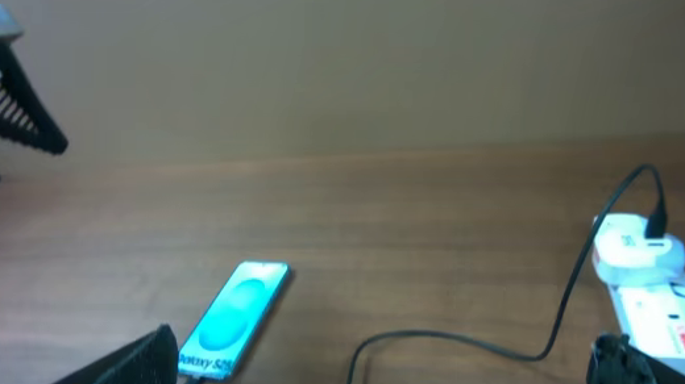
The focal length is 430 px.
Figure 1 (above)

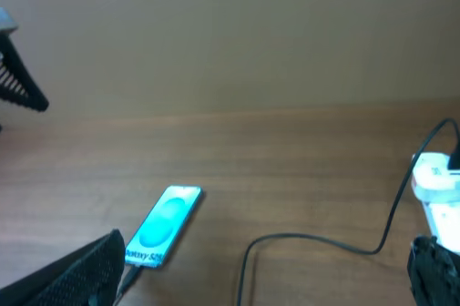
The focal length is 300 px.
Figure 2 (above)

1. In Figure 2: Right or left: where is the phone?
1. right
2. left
2
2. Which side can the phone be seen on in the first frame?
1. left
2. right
1
